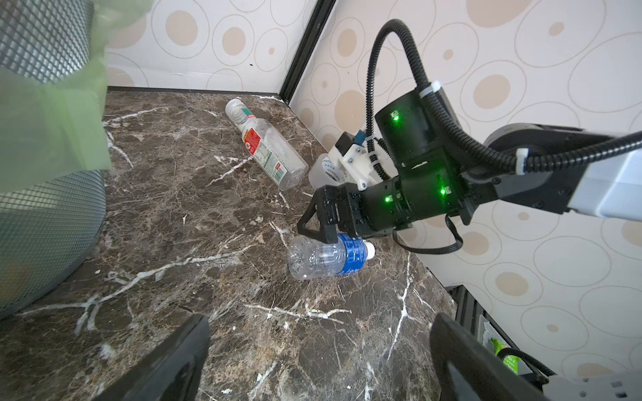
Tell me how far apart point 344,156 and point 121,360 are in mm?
319

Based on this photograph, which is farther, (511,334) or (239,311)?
(511,334)

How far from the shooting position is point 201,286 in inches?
10.99

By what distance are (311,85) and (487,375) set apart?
727mm

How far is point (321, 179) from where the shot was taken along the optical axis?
48.5cm

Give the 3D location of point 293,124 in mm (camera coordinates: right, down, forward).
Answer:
(-69, -195, 618)

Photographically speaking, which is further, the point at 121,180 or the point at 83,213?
the point at 121,180

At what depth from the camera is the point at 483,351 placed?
71 mm

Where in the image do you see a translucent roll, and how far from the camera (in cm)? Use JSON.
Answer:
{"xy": [324, 169], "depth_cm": 51.8}

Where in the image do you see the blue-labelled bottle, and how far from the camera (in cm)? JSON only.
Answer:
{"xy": [323, 258], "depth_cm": 31.6}

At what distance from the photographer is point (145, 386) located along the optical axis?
0.062 m

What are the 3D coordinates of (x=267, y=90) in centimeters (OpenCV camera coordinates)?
(-15.4, -31.2, 68.1)

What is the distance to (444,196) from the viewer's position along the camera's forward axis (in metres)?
0.225

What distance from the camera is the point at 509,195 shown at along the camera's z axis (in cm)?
18.9

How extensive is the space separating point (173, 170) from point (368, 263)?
1.246 feet

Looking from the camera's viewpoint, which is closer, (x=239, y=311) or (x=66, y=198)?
(x=66, y=198)

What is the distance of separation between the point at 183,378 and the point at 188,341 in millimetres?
13

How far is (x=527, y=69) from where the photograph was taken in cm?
40.7

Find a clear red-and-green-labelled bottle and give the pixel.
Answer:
(268,153)

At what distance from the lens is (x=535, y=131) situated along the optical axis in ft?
0.578
